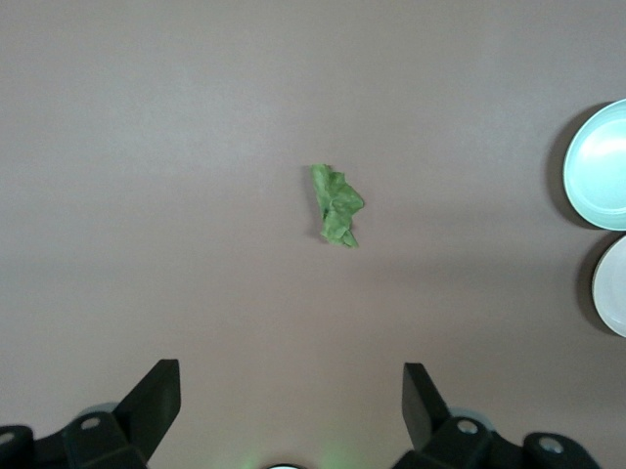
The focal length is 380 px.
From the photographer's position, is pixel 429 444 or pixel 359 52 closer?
pixel 429 444

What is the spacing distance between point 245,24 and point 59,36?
0.287 meters

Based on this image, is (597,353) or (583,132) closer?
(583,132)

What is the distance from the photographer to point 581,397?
0.668 metres

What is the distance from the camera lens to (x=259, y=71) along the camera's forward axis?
1.904 ft

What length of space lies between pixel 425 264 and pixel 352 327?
165 mm

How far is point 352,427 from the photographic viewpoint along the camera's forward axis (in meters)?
0.691

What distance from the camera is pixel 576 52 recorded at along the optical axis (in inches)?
22.24

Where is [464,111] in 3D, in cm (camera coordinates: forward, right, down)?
(58.5, 22.9, -19.7)

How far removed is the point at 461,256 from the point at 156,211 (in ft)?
1.669

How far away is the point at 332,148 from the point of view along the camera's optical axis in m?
0.600

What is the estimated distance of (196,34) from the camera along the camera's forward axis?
572 mm

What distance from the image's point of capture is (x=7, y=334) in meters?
0.673

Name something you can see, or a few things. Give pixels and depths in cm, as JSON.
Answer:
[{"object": "lettuce", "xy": [336, 205], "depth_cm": 60.0}]

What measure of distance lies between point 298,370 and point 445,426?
59.6 centimetres

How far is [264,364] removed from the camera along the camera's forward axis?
672 millimetres

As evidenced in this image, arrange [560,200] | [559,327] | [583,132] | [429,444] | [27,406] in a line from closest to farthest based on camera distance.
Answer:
[429,444], [583,132], [560,200], [559,327], [27,406]

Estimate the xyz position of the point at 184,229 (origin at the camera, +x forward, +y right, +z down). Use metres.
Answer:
(0.629, -0.219, -0.016)
